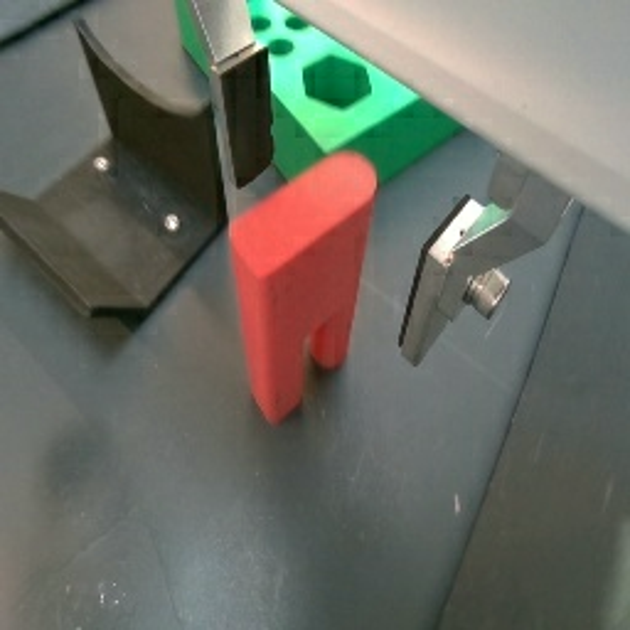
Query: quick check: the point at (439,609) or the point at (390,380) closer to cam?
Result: point at (439,609)
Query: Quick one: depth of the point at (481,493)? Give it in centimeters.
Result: 20.5
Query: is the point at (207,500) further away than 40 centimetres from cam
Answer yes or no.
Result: No.
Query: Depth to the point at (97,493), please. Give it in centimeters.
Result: 19.8
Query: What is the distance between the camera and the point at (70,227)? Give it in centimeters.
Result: 26.4
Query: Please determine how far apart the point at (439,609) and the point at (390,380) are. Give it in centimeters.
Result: 9.2
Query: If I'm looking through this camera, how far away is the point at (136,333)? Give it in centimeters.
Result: 23.9
